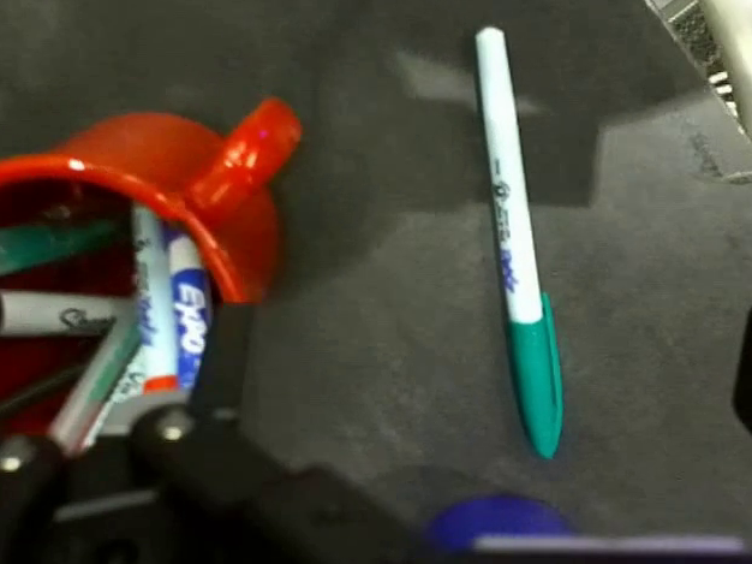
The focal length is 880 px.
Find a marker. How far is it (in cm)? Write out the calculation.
Position in the image: (527, 304)
Edges: (485, 29), (549, 457)
Apparent size = √((549 - 485)² + (457 - 29)²) = 433 px
Real size ≈ 14.7 cm
Distance from the camera = focal length × real size / apparent size = 880 × 14.7 / 433 = 29.9 cm
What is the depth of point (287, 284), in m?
0.30
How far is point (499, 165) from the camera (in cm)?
27.5
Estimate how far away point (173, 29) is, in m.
0.28
